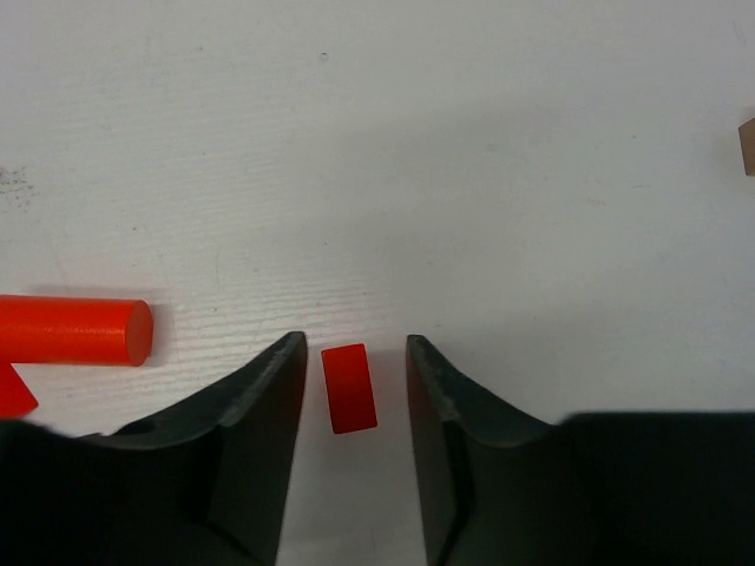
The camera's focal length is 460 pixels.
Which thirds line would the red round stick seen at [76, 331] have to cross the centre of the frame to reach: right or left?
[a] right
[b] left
[a]
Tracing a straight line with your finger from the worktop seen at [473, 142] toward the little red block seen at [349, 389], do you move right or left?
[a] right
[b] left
[b]
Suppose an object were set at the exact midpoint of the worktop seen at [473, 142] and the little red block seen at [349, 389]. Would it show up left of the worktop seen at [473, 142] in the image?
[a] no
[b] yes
[b]
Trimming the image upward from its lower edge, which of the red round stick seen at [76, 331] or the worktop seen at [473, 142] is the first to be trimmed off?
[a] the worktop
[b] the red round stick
[b]
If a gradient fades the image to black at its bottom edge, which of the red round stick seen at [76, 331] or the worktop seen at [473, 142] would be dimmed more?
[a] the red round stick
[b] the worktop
[a]
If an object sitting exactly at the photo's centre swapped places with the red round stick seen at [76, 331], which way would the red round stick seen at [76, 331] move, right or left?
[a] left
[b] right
[b]
